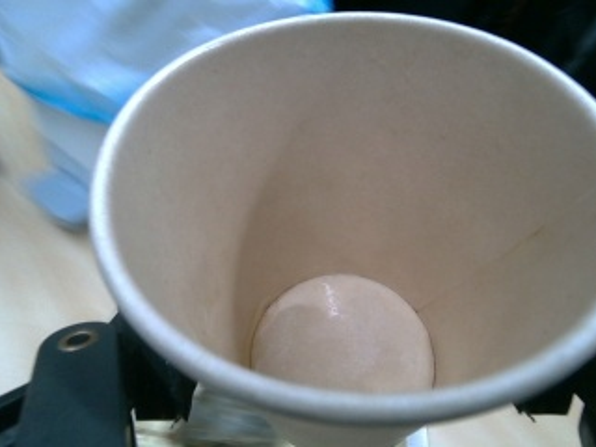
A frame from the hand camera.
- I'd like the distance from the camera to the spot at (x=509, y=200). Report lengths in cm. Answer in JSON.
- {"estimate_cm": 8.9}
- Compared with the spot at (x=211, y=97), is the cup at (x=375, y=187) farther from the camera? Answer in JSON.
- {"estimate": true}
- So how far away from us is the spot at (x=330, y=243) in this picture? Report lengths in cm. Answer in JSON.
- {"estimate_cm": 15.1}
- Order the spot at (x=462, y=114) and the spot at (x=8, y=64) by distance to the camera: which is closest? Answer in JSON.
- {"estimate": "spot at (x=462, y=114)"}
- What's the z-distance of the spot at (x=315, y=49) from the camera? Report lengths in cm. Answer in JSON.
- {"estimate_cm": 9.1}
